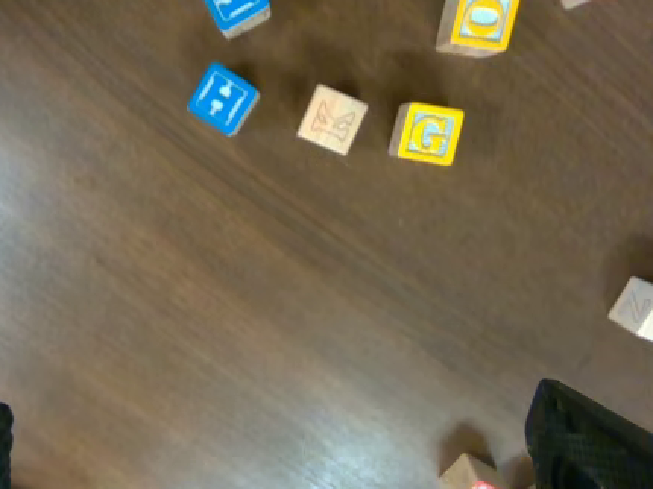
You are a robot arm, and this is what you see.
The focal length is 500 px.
<question>Suppose the blue-faced cube located at <225, 97> is to be moved into the wooden cube located at <336, 113>'s column of the photo. Is the needed shift toward the right?
(A) no (B) yes</question>
<answer>B</answer>
<question>Which piece, left or right, would the wooden cube located at <336, 113> land in if the picture were sliced top to bottom at a point between the wooden cube located at <336, 113> and the blue-faced cube located at <225, 97>?
(A) right (B) left</question>
<answer>A</answer>
